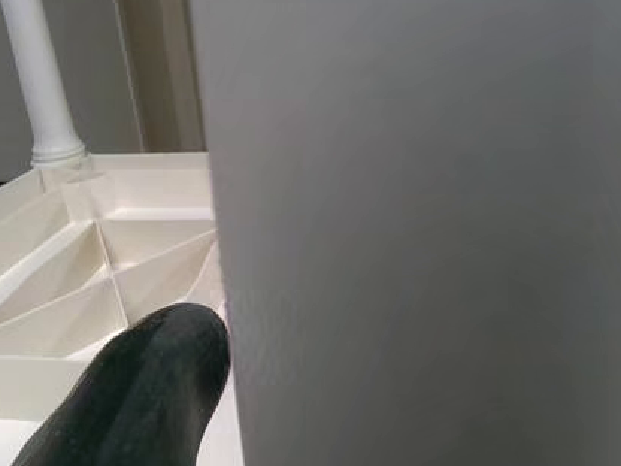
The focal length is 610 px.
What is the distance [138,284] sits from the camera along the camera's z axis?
370mm

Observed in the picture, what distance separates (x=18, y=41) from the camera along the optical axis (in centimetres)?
52.2

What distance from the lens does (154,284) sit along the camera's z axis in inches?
14.61

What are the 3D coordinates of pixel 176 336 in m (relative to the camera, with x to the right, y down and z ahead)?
(-0.018, 0.014, 0.080)

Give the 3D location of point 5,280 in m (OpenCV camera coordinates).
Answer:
(-0.211, 0.033, 0.413)

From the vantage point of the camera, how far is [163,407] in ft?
0.23

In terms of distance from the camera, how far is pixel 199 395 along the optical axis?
0.08 m

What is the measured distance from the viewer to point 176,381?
0.07 m

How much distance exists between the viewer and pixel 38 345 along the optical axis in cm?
32.9

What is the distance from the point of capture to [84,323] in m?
0.35

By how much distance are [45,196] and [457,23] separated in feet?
1.69

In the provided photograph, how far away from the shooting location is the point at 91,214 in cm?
49.4

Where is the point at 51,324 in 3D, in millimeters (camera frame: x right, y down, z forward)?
(-147, 52, 340)
